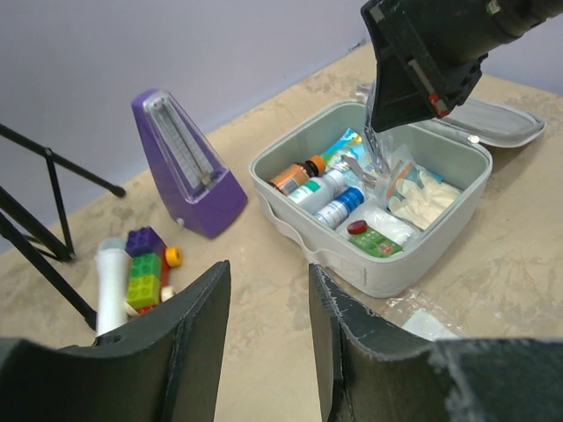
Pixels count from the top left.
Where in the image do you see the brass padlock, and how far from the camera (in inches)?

Not in frame

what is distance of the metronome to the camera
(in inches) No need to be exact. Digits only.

18

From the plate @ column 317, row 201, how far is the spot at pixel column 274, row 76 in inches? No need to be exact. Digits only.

Not visible

